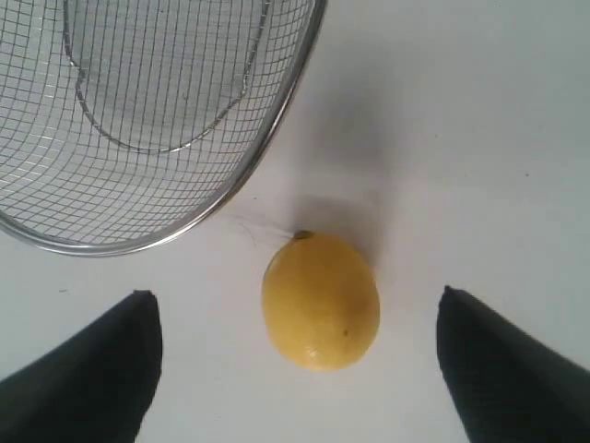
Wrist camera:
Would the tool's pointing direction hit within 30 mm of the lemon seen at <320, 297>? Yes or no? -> No
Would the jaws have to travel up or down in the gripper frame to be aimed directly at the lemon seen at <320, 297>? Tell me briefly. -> Go down.
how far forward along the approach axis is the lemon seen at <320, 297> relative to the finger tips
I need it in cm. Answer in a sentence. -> For the fingertips to be even with the lemon seen at <320, 297>, the arm must advance 7.7 cm.
